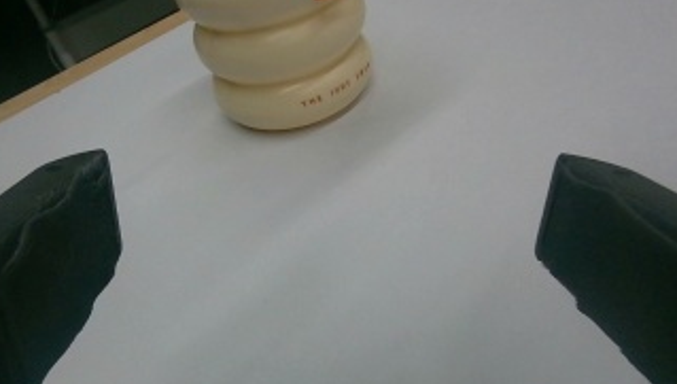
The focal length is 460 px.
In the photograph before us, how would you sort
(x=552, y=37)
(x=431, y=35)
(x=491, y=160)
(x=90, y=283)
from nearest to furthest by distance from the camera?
(x=90, y=283)
(x=491, y=160)
(x=552, y=37)
(x=431, y=35)

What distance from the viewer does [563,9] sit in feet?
1.069

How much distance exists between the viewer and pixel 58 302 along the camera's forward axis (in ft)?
0.228

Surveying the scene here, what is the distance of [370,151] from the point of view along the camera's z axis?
25.1cm

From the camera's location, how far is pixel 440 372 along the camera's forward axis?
16.0cm

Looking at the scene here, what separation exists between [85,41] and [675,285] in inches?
73.89

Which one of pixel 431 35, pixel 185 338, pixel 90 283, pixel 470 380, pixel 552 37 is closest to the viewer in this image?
pixel 90 283

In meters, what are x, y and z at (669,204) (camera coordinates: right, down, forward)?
(0.050, 0.002, 0.075)

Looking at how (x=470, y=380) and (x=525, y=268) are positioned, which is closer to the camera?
(x=470, y=380)

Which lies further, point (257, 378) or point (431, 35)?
point (431, 35)

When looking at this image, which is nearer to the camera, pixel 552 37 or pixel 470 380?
pixel 470 380

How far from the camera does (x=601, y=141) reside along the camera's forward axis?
22.8cm

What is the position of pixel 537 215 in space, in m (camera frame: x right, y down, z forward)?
(0.083, 0.010, 0.202)

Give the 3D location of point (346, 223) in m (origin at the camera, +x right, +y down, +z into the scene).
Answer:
(0.003, 0.015, 0.216)

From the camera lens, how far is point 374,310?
18.1 cm

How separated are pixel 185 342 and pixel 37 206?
0.130m

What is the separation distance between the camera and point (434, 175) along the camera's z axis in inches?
9.07

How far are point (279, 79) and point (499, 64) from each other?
0.452 feet

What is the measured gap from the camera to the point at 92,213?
0.080 m

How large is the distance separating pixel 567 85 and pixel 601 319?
213mm

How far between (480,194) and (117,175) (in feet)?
0.698

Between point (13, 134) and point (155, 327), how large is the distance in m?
0.262

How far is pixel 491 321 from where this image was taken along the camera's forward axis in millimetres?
171
